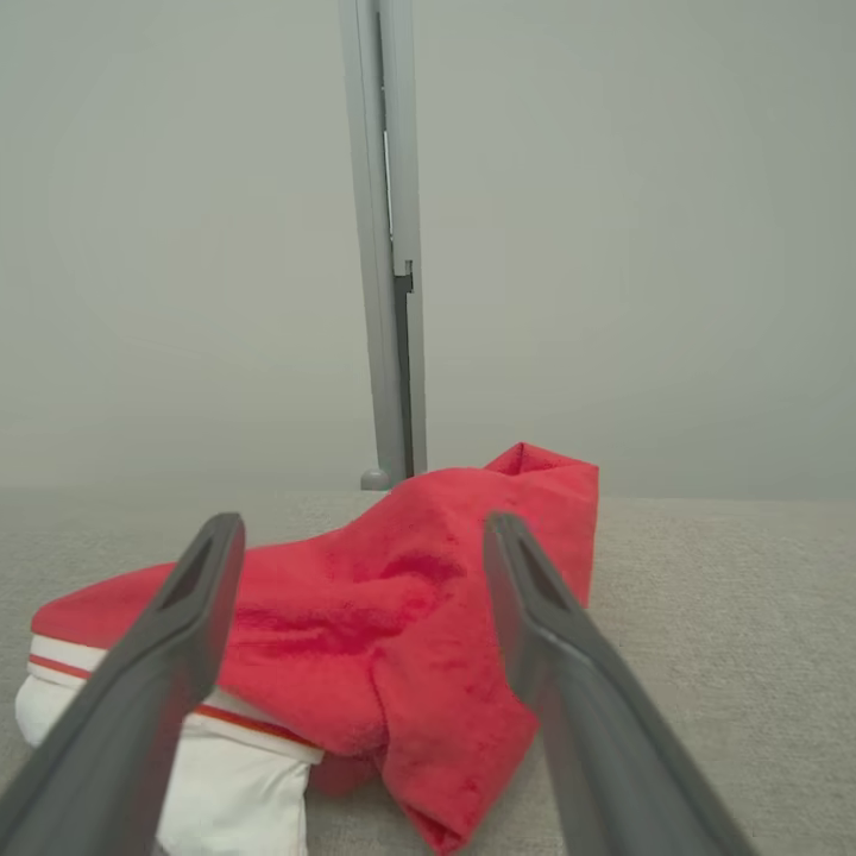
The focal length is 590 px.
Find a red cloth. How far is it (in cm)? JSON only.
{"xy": [360, 646], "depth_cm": 20.4}
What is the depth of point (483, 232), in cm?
62.9
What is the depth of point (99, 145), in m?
0.682
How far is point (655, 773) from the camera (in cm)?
5.8
